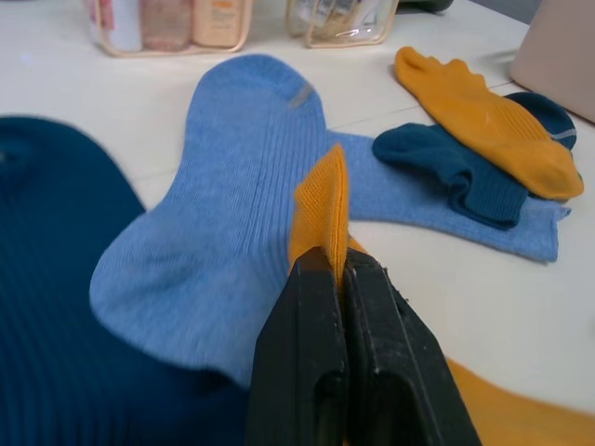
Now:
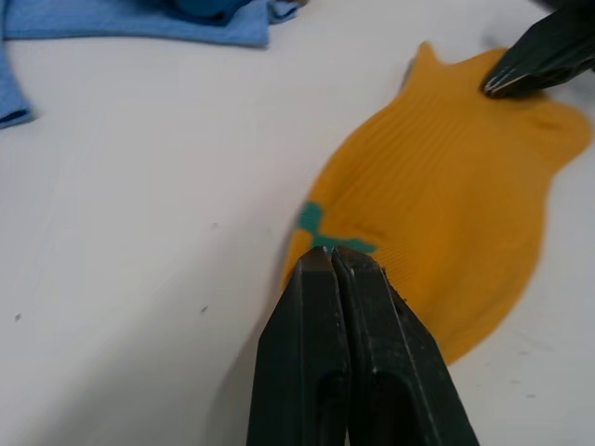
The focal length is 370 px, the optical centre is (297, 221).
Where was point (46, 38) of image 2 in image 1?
[351, 219]
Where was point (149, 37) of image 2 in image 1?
[437, 231]
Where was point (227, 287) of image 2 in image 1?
out of view
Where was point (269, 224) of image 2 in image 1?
out of view
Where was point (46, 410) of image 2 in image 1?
out of view
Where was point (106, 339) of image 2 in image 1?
out of view
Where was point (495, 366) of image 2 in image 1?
out of view
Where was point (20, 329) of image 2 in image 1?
out of view
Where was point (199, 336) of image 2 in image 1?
out of view
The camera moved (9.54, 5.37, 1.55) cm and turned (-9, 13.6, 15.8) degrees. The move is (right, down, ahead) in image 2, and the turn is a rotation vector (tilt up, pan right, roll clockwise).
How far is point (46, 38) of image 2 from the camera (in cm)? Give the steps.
In image 1: (351, 219)
Lens distortion: small
Without the rotation = (351, 219) rotated by (9, -13.6, -15.8) degrees = (253, 158)
Parallax in x = 253 - 46 = 207 px
Pixels from centre = 253 - 297 = -44 px
Depth = (focal length · move right - pixels from centre · move ahead) / parallax = (370 · 9.54 - (-44) · 1.55) / 207 = (3529.8 - (-68.2)) / 207 = 3598 / 207 = 17.4 cm
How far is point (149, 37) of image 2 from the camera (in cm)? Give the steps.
In image 1: (437, 231)
Lens distortion: small
Without the rotation = (437, 231) rotated by (9, -13.6, -15.8) degrees = (335, 149)
Parallax in x = 335 - 149 = 186 px
Pixels from centre = 335 - 297 = 38 px
Depth = (focal length · move right - pixels from centre · move ahead) / parallax = (370 · 9.54 - 38 · 1.55) / 186 = (3529.8 - 58.9) / 186 = 3470.9 / 186 = 18.7 cm
